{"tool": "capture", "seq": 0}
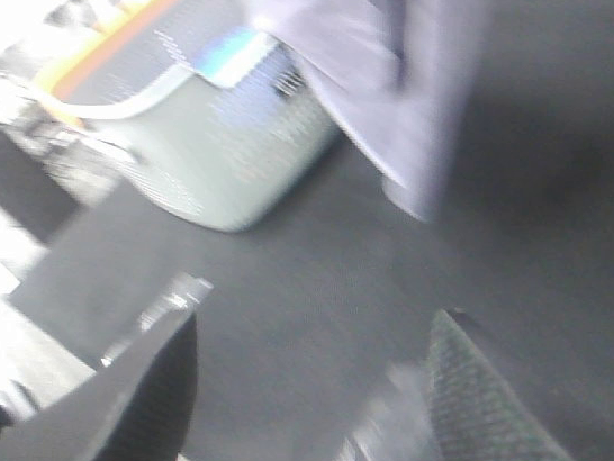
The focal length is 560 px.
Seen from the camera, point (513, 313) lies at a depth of 41.3 centimeters.
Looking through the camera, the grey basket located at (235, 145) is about 53.8 centimeters away.
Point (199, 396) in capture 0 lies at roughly 48.7 centimeters from the camera.
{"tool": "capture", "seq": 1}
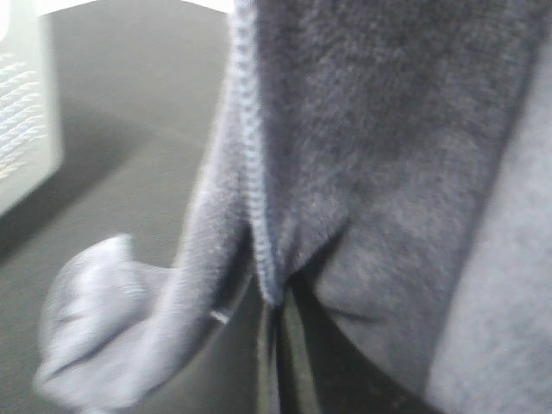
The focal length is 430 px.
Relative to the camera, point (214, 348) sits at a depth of 8.0 centimeters.
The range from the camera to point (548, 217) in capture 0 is 45.1 centimeters.
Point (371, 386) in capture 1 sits 6.7 centimeters from the camera.
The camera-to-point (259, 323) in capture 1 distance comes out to 8.8 centimeters.
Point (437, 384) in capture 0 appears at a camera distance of 11.5 centimeters.
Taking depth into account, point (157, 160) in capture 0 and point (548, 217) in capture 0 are 34.7 centimeters apart.
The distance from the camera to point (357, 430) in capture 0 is 40.7 centimeters.
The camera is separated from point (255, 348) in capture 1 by 7.9 centimeters.
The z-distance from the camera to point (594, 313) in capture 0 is 38.8 centimeters.
